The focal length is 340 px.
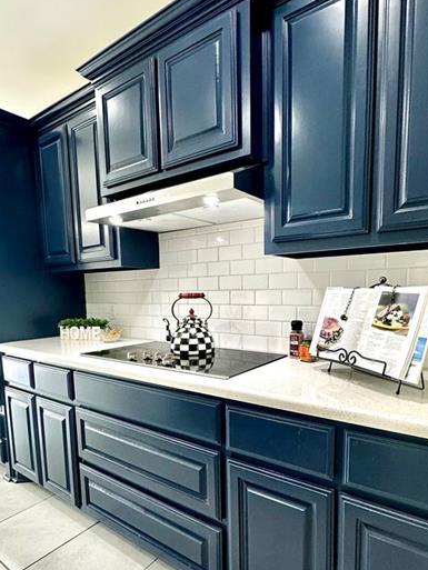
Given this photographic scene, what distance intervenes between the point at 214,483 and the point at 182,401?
0.34m

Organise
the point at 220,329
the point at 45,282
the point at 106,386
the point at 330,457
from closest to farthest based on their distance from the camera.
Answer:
the point at 330,457, the point at 106,386, the point at 220,329, the point at 45,282

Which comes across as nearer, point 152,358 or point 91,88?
point 152,358

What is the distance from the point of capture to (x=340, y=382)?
1187mm

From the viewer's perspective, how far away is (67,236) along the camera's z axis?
248 cm

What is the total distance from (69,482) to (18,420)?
2.07 ft

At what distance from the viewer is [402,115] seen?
1.17m

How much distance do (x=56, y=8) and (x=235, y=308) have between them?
1743 mm

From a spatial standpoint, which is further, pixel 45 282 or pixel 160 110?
pixel 45 282

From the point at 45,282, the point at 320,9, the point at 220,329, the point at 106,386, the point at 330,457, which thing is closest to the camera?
the point at 330,457

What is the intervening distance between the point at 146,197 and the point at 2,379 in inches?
68.5

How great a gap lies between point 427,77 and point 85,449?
2.18 meters

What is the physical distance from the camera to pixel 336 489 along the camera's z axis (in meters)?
0.96

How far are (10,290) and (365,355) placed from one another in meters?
2.39

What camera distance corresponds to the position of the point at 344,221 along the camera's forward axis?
4.22 ft

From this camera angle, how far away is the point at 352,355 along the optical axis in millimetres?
1235

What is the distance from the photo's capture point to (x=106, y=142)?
204cm

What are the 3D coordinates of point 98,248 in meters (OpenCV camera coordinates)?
(-0.74, -0.21, 2.28)

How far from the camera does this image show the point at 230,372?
1361 mm

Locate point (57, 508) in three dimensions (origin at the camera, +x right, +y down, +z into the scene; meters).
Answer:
(-0.99, 1.42, 2.00)

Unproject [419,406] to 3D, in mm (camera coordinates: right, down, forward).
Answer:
(608, 361, 924)

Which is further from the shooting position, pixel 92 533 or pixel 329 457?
pixel 92 533

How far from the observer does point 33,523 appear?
73.0 inches
